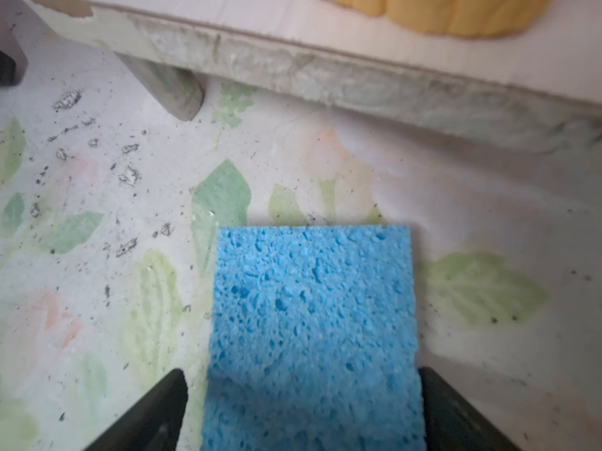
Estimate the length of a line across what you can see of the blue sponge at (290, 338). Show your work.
Physical size ≈ 7.4 cm
Endpoints: (210, 338), (416, 338)
Size in the image = 416 - 210 = 206 px
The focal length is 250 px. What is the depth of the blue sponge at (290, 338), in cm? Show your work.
Distance from the camera = focal length × physical size / size in the image = 250 × 7.4 / 206 = 9.0 cm
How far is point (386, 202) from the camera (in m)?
0.115
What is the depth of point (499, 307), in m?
0.100
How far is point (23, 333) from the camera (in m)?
0.123
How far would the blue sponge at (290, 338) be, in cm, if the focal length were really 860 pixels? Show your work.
Distance from the camera = focal length × physical size / size in the image = 860 × 7.4 / 206 = 30.9 cm
